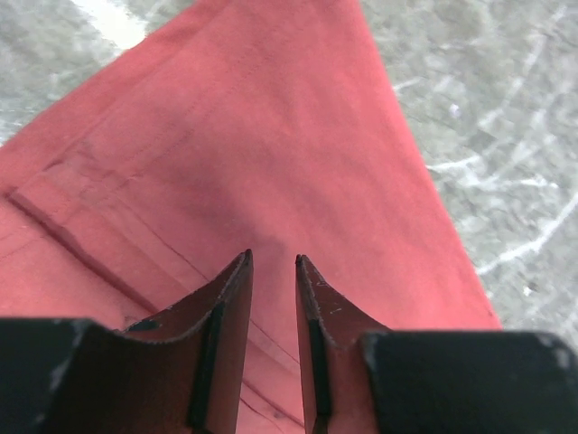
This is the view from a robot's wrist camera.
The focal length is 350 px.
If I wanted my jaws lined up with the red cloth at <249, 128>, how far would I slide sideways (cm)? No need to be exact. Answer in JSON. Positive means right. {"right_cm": -1}
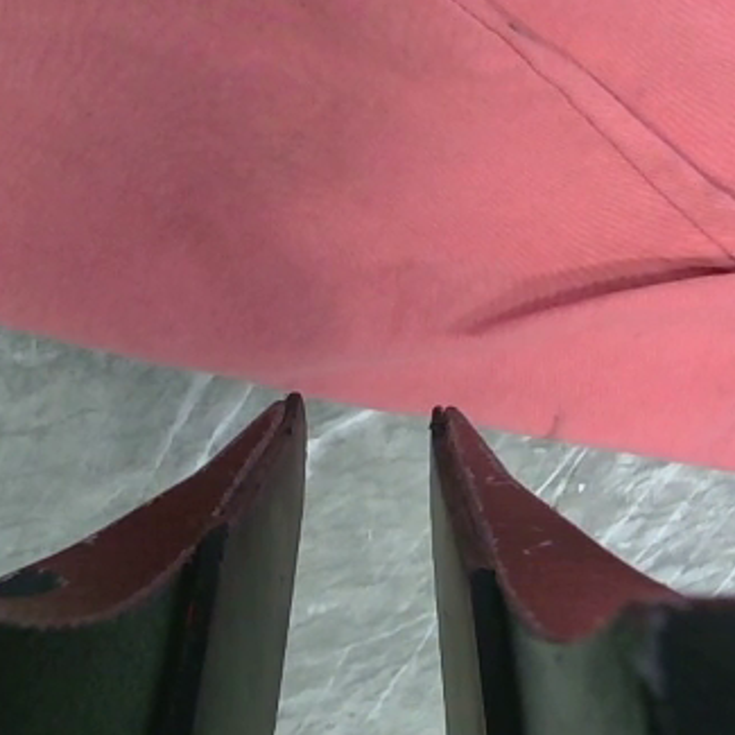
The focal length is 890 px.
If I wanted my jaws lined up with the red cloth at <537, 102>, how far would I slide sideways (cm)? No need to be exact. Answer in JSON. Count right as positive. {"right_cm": 4}
